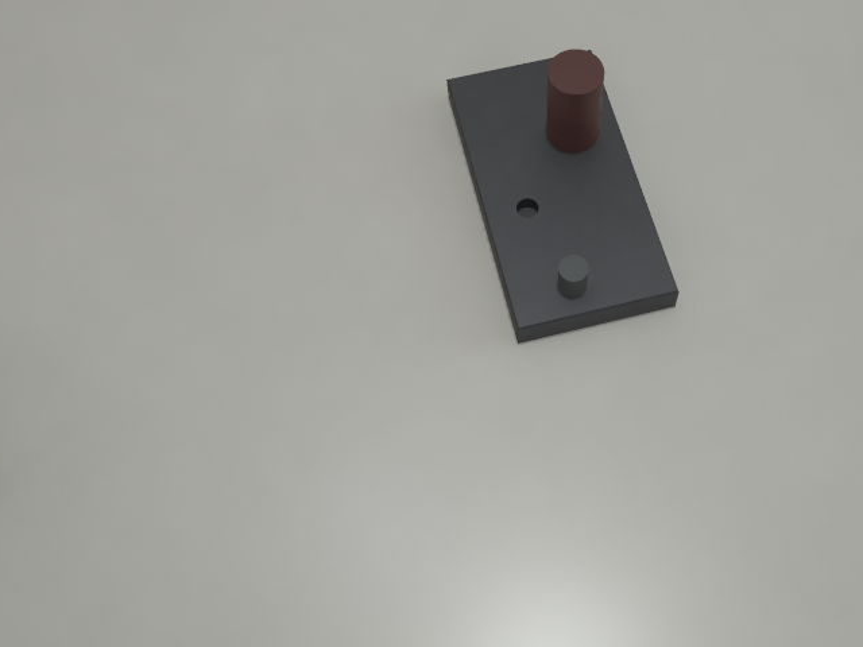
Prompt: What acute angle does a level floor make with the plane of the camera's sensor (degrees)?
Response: 26

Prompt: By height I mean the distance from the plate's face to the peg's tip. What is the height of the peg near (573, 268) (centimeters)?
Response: 0.9

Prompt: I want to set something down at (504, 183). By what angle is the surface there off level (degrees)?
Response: 0

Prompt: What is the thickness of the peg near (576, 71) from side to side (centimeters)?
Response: 1.5

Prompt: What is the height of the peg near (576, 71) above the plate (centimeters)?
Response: 2.6

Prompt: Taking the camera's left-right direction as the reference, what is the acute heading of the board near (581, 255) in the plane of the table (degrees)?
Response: 78

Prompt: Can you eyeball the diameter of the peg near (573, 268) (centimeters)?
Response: 0.8

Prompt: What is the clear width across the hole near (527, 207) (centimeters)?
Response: 0.6

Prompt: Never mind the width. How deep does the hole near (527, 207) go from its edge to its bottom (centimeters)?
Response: 0.5

